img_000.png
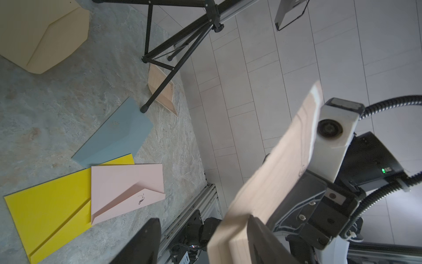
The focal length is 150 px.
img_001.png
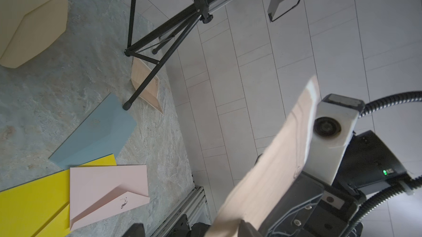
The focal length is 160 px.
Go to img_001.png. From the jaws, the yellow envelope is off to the left as seen in the photo.
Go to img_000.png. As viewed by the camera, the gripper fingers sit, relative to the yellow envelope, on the right.
